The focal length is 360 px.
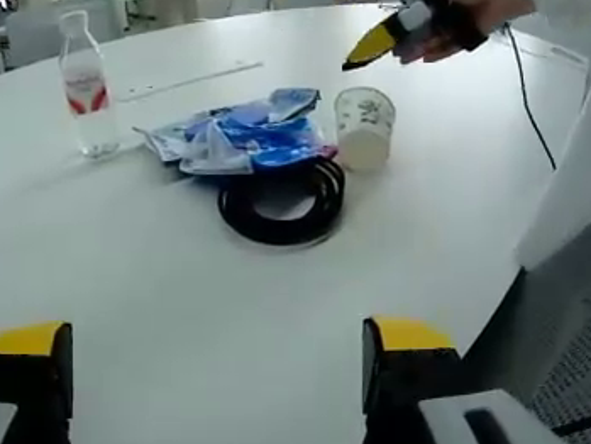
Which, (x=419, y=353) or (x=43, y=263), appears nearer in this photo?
(x=419, y=353)

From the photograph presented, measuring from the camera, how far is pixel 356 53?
1.081ft

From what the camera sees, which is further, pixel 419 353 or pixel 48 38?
pixel 48 38

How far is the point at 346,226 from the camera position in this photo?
0.307 meters

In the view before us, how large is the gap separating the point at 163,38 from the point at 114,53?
0.175 meters

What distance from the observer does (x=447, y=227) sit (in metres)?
0.306

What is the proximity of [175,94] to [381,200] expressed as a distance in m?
0.387

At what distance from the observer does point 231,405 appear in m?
0.184

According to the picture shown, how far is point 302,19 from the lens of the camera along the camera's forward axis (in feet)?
3.570

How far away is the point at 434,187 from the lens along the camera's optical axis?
0.353 metres

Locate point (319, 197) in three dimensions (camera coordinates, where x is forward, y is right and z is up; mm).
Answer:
(322, 21, 22)

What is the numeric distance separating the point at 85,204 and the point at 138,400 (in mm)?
216

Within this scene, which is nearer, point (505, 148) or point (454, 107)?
point (505, 148)

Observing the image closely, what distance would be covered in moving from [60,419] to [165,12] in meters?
4.237

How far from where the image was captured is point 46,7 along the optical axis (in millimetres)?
864

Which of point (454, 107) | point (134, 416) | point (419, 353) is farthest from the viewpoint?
point (454, 107)

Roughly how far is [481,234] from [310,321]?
7.12 inches

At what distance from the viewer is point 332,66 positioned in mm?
654

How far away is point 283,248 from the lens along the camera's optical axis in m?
0.284

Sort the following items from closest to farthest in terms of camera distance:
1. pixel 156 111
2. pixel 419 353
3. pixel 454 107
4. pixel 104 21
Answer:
pixel 419 353 < pixel 156 111 < pixel 454 107 < pixel 104 21

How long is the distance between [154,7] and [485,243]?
435.2cm

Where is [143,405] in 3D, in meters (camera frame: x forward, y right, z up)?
(0.176, -0.081, -0.111)

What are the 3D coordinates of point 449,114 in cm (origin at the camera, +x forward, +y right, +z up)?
(49.9, 24.5, 15.2)
